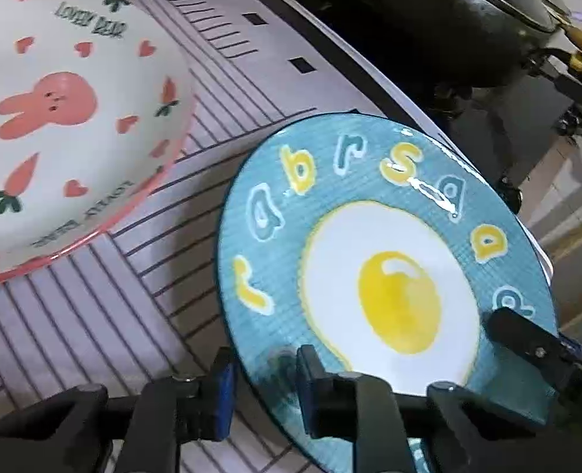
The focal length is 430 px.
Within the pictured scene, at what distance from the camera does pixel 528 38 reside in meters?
0.31

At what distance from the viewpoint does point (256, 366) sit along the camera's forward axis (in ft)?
0.49

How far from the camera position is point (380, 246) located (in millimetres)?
222

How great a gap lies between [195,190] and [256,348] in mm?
90

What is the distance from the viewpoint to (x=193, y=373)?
0.16 meters

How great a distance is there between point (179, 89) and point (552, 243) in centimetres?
108.9

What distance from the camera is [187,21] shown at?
0.28 metres

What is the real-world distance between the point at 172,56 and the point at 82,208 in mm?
93

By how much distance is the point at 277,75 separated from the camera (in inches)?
10.95

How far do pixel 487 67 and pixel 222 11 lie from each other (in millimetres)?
235

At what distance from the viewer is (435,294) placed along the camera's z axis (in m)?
0.22

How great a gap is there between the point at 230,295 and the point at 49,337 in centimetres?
7.5

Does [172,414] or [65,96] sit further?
[65,96]

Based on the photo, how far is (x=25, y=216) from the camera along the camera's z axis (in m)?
0.16

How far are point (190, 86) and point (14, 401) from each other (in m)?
0.16

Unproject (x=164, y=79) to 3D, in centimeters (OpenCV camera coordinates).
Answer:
(-6.2, -8.0, 20.3)

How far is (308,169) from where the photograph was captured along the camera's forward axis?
209 mm

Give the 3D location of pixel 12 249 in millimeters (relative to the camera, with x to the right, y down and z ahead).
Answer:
(-109, 4, 147)

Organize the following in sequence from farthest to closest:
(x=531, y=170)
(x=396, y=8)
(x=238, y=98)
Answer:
(x=531, y=170) → (x=396, y=8) → (x=238, y=98)

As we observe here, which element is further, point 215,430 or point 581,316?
point 581,316

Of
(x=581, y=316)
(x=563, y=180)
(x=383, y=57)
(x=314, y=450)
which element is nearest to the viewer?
(x=314, y=450)

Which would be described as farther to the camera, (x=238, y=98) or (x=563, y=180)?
(x=563, y=180)

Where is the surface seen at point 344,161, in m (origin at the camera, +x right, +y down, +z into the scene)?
(0.028, -0.039, 0.222)
